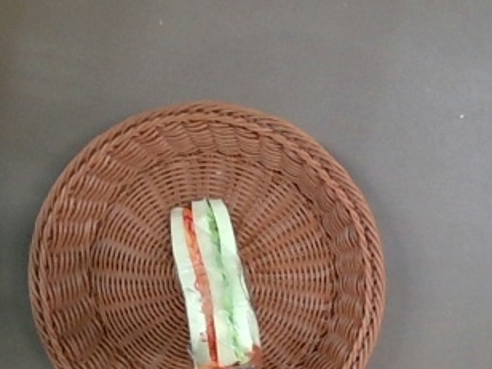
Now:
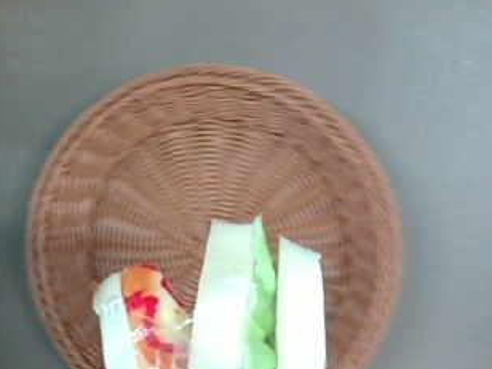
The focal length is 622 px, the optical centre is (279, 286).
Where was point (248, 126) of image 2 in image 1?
[248, 162]
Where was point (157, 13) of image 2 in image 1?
[169, 50]
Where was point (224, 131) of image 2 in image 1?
[225, 165]
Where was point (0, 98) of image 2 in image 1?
[15, 119]
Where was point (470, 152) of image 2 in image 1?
[458, 200]
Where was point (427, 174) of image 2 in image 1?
[415, 218]
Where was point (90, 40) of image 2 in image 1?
[104, 71]
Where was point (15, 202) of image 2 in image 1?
[21, 218]
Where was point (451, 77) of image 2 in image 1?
[443, 128]
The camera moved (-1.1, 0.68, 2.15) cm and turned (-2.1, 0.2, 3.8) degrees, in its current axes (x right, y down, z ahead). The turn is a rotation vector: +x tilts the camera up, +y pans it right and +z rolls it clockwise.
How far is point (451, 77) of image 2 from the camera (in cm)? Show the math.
Same point in image 1: (443, 128)
Lens distortion: small
Corrected for the turn = (443, 128) rotated by (2.1, -0.2, -3.8) degrees = (431, 93)
Disparity in x = 431 - 451 = -20 px
Pixels from centre = 431 - 279 = 152 px
Depth = (focal length * move right - pixels from centre * move ahead) / disparity = (622 * (-1.1) - 152 * 2.15) / (-20) = (-684.2 - 326.8) / (-20) = -1011 / (-20) = 50.5 cm
